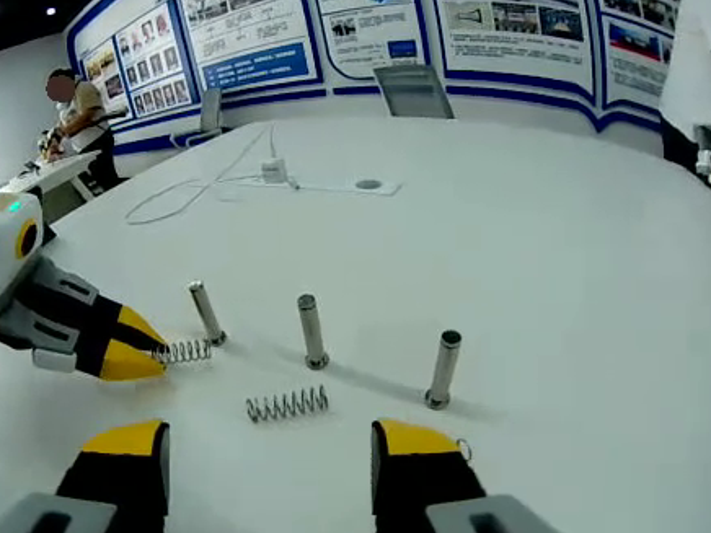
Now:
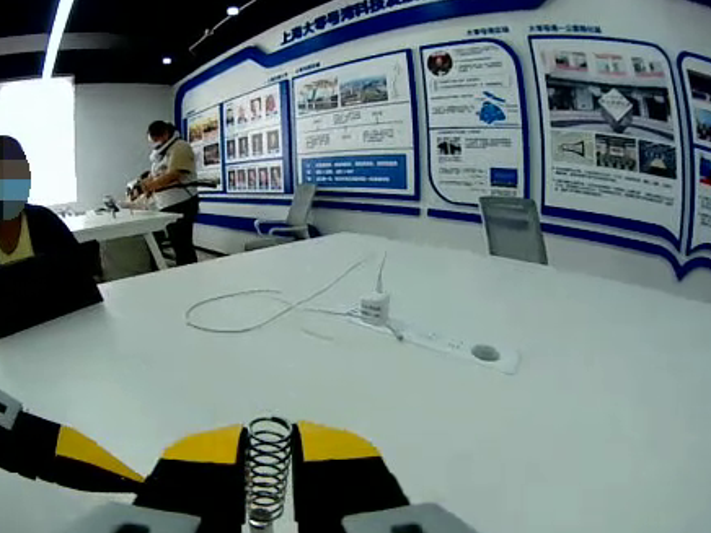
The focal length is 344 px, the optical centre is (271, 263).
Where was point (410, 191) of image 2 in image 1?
[312, 75]
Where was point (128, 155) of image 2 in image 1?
[33, 115]
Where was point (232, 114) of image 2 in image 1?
[126, 43]
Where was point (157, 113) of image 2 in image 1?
[52, 63]
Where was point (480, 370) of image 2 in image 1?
[363, 198]
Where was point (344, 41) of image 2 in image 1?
out of view
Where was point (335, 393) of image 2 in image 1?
[247, 231]
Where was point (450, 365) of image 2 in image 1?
[338, 197]
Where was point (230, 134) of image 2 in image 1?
[128, 62]
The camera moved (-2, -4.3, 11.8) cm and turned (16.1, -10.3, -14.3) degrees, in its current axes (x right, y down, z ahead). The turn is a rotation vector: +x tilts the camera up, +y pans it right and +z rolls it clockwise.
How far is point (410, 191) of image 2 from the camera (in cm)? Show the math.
Same point in image 1: (312, 75)
Lens distortion: too large to triangulate
Depth by eye ≈ 217.8 cm
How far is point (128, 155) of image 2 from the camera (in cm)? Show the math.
Same point in image 1: (33, 115)
Lens distortion: too large to triangulate
Depth by eye ≈ 424.5 cm
